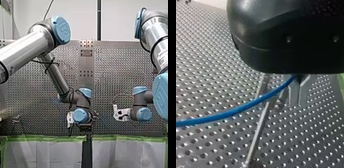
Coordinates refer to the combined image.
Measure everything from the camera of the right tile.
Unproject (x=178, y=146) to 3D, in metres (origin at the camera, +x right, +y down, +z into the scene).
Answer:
(-0.107, 0.083, 0.293)

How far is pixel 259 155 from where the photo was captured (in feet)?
1.01

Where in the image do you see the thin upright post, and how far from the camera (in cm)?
(256, 133), 25.6 cm

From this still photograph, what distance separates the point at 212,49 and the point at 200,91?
0.566 ft

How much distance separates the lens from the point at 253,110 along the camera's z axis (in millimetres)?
387

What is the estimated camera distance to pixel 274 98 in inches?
8.93

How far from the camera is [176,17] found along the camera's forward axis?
65.2 centimetres

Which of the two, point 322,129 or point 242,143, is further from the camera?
point 322,129

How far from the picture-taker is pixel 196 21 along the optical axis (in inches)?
26.14

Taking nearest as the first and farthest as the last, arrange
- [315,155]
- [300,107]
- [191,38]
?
[315,155], [300,107], [191,38]

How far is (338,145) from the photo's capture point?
1.180ft

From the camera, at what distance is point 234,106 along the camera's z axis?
383 millimetres

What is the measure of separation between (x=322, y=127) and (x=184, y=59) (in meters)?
0.32

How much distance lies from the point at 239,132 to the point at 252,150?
0.228 feet

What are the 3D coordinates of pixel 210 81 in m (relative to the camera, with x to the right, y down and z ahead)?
(-0.096, -0.005, 0.429)

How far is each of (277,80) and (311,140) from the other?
0.18 metres

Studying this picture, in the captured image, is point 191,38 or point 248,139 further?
point 191,38

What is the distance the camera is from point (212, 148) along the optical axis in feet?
0.99
